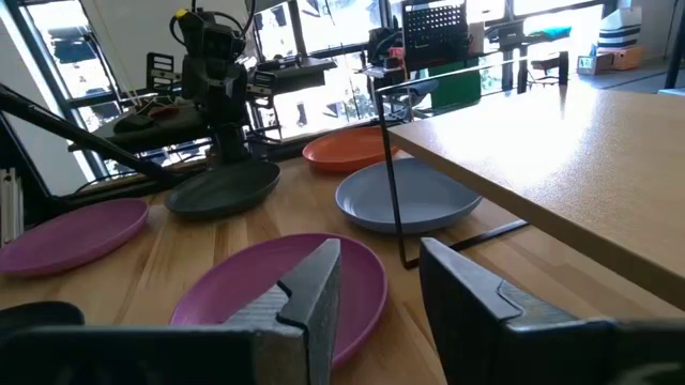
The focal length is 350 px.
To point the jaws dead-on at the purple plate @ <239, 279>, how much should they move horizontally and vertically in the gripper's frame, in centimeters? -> left 12.9 cm and down 16.1 cm
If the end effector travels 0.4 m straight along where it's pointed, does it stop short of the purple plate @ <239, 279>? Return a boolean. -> false
